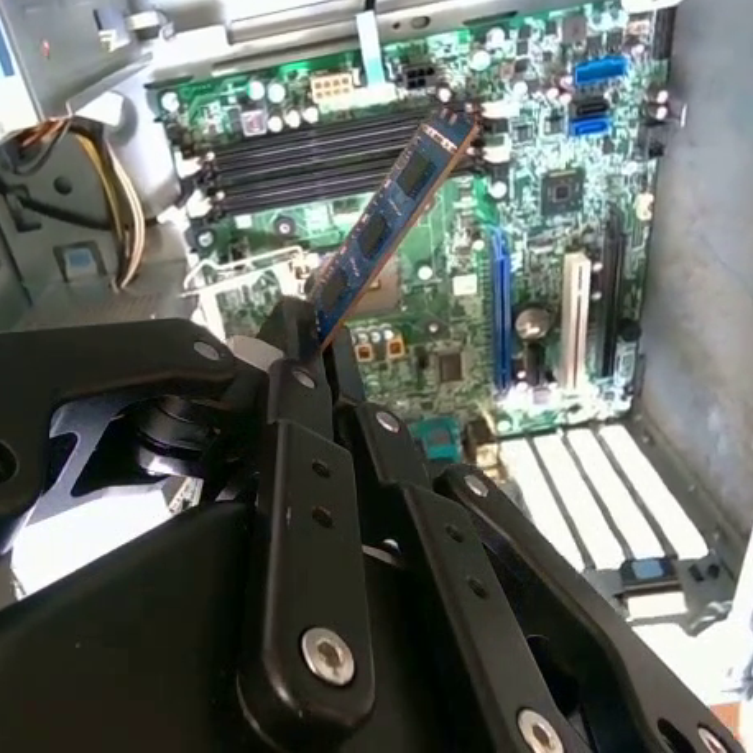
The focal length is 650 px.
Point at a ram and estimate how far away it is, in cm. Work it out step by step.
Location: (395, 227)
Edge pixels: (318, 317), (459, 115)
Apparent size = sqrt((459 - 318)^2 + (317 - 115)^2) = 246 px
Actual size ≈ 5.2 cm
Distance = focal length * actual size / apparent size = 650 * 5.2 / 246 = 13.7 cm
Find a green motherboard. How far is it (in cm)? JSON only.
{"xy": [533, 244], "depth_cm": 35.4}
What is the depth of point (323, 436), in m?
0.108
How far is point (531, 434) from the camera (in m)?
0.420
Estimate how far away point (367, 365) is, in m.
0.395
